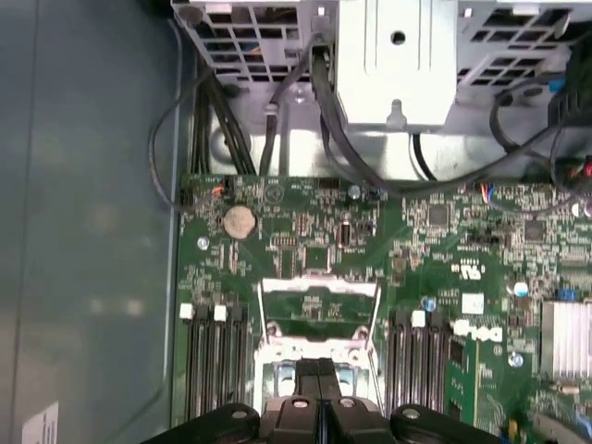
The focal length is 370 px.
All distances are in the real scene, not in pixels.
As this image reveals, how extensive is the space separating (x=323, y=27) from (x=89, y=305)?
16.2cm

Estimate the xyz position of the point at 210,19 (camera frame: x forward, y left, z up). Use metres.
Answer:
(0.171, 0.039, 0.097)

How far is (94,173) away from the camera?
150 mm

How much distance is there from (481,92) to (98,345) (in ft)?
0.86

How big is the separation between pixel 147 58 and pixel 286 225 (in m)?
0.12

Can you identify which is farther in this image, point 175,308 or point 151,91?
point 175,308

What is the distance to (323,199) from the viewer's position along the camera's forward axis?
0.23 meters

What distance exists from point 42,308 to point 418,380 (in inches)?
7.80

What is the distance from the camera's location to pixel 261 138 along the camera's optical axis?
25.1 centimetres

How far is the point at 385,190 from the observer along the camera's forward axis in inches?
7.94

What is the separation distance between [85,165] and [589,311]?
0.27 meters

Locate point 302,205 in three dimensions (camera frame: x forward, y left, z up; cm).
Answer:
(23.1, -0.6, 1.3)

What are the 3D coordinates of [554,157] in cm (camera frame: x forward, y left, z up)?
(21.5, -15.4, 4.0)

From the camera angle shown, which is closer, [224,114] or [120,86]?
[120,86]

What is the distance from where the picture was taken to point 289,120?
0.811 feet

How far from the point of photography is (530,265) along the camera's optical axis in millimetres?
222

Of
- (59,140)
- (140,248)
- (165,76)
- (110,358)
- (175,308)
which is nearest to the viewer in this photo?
(59,140)

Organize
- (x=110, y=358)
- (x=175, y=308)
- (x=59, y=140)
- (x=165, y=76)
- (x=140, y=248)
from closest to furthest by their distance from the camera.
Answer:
(x=59, y=140)
(x=110, y=358)
(x=140, y=248)
(x=165, y=76)
(x=175, y=308)

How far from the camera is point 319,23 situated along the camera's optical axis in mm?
170

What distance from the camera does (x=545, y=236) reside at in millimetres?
222

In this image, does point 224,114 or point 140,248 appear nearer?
point 140,248

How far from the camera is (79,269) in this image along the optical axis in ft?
0.47

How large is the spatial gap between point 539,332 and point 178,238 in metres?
0.23
